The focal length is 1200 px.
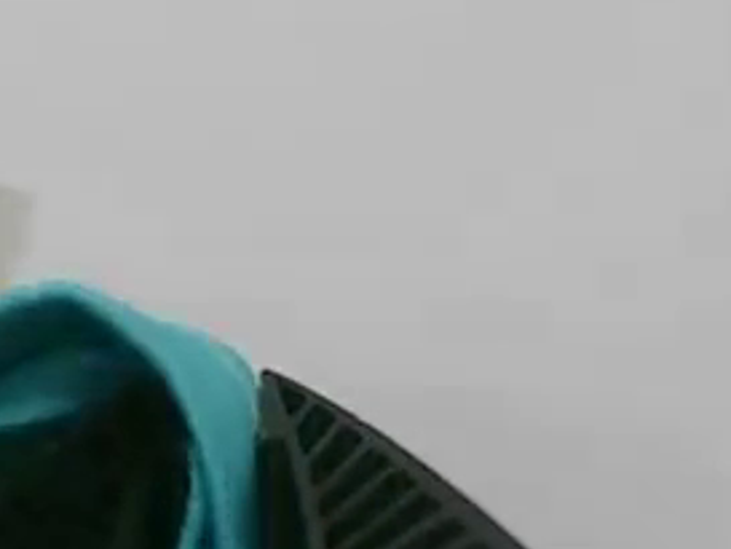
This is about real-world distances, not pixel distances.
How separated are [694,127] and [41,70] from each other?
0.330m

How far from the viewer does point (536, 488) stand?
0.623m

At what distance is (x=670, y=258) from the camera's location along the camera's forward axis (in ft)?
2.057

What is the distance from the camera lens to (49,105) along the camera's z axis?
56.7 cm

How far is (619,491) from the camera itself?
0.630m

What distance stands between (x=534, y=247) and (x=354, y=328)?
0.100 metres

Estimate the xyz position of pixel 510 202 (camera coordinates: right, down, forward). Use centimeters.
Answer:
(7.3, -3.7, 61.3)

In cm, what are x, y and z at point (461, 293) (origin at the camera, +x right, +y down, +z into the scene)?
(4.8, 0.9, 61.2)

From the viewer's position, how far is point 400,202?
23.77 inches

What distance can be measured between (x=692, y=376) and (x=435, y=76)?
203 mm

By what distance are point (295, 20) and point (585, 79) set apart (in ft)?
0.495

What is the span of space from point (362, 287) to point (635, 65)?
181mm

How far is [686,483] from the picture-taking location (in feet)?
2.083

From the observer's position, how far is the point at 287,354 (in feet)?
1.965

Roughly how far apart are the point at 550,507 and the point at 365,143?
206mm

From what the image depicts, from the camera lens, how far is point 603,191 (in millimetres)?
619

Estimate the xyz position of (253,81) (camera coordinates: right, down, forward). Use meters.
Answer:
(-0.055, -0.095, 0.586)

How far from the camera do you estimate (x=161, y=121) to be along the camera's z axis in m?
0.579
